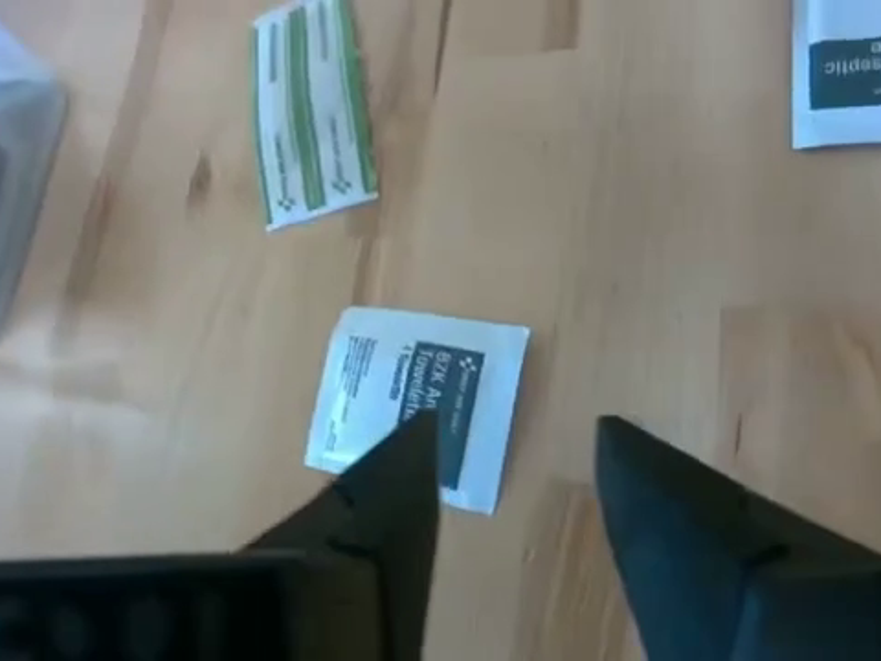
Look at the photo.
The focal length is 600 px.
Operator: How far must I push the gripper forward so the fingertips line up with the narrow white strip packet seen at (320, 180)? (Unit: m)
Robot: About 0.102 meters
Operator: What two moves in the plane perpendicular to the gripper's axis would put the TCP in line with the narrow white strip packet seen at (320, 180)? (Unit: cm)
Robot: Left by 5.9 centimeters, then up by 3.7 centimeters
